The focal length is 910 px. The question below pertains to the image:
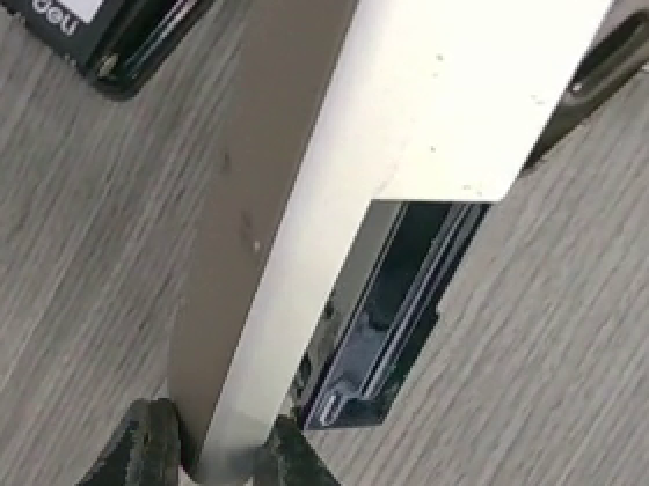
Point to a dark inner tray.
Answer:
(399, 313)

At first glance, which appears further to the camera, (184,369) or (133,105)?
(133,105)

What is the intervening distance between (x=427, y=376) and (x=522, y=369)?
22 millimetres

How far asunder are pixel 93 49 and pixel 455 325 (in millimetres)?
102

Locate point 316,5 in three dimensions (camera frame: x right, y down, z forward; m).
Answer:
(-0.001, -0.023, 0.093)

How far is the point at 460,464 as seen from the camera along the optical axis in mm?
218

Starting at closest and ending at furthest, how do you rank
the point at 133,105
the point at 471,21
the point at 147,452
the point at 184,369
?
the point at 471,21 < the point at 147,452 < the point at 184,369 < the point at 133,105

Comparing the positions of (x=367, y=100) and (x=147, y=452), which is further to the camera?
(x=147, y=452)

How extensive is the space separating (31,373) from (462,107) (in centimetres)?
14.8

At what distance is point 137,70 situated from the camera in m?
0.20

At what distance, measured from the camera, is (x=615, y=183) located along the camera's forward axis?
0.21 metres

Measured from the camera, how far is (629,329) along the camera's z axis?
8.58 inches

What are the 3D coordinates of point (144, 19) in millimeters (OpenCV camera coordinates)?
(-37, -45, 186)

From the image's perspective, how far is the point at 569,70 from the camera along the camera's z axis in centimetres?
9.5

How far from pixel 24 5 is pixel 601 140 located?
0.13m

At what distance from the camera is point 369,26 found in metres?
0.09

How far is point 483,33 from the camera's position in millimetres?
89

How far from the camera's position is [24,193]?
20.6 cm
